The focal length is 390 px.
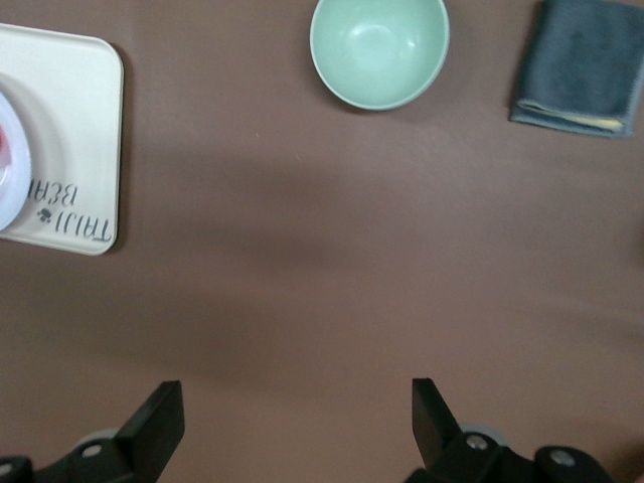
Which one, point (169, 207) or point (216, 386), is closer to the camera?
point (169, 207)

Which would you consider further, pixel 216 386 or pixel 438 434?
pixel 216 386

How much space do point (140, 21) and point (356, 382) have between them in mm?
517

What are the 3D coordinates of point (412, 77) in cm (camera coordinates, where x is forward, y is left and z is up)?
(40.6, -9.2, 17.3)

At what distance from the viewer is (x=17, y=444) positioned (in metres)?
0.60

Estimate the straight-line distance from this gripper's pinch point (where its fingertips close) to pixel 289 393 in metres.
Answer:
0.39

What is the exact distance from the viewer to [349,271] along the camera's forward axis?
482mm

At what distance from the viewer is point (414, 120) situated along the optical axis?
0.44m

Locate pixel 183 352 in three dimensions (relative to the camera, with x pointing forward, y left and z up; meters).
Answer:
(0.534, 0.194, -0.151)

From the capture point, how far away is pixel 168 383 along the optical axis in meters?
0.14

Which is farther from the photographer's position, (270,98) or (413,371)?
(413,371)

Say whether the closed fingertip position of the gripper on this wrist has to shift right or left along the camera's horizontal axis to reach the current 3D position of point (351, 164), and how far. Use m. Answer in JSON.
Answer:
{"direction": "right", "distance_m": 0.043}

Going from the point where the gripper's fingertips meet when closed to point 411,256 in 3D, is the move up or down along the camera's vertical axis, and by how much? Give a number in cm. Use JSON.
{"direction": "up", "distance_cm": 4.4}

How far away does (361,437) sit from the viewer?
1.726ft

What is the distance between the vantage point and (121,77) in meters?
0.46

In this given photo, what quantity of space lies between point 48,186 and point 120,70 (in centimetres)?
18.4

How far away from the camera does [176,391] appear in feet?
0.47

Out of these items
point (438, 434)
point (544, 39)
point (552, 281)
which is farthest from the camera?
point (552, 281)

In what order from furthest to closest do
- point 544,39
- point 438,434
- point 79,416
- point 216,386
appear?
point 79,416 > point 216,386 > point 544,39 > point 438,434

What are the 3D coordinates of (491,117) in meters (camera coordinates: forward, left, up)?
(0.426, -0.184, 0.139)

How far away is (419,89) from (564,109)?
15.7cm

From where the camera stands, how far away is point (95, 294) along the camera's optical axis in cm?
53.3

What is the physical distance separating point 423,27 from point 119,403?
0.63 meters

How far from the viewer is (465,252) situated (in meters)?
0.46

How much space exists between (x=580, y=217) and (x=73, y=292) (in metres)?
0.65

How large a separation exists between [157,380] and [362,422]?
293mm

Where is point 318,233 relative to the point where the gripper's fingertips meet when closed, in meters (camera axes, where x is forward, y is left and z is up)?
(0.314, -0.003, 0.071)
